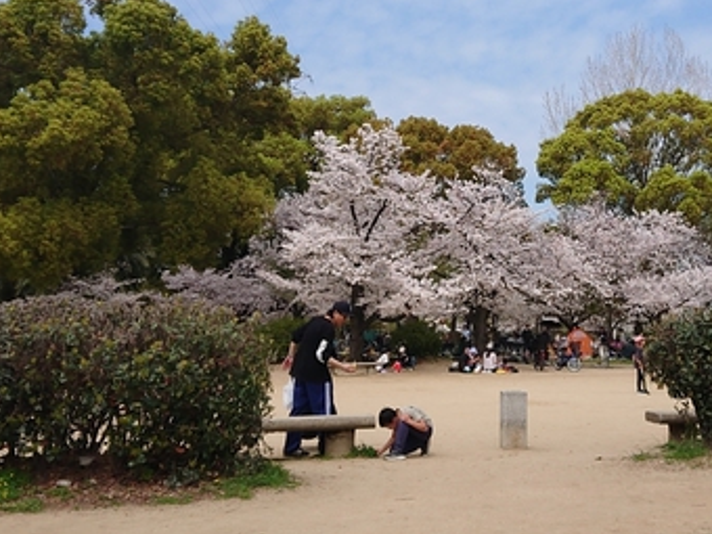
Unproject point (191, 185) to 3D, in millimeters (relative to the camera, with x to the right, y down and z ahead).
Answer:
(-4382, -2229, 29313)

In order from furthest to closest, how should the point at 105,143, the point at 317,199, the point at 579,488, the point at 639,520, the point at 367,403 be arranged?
the point at 317,199 > the point at 105,143 > the point at 367,403 > the point at 579,488 > the point at 639,520

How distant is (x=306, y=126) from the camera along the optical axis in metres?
40.7

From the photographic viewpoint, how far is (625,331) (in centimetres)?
4103

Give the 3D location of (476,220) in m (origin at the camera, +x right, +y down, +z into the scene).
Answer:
(3.70, -1.41, 32.39)

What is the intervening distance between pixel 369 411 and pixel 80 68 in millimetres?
14326

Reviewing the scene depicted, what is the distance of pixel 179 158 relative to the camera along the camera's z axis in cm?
2974

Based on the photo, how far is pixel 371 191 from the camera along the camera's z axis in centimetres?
3165

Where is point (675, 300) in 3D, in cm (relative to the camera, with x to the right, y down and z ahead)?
(1048, 112, 3414)

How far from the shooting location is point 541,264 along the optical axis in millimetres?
33628

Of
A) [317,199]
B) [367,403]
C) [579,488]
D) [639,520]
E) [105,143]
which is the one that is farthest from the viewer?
[317,199]

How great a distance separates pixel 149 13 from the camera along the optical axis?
27920 millimetres

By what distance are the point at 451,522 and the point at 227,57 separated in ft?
80.7

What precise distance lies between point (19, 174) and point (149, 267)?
9.55 m

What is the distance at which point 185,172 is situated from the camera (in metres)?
30.2

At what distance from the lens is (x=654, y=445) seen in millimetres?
11987

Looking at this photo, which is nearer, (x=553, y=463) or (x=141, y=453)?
(x=141, y=453)

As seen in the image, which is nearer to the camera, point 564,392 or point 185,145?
point 564,392

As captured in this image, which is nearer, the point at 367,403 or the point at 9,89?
the point at 367,403

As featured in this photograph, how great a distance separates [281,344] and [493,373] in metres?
6.86

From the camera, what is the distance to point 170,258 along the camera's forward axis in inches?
1176

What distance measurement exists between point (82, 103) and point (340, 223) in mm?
8618

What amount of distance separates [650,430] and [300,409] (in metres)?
5.02
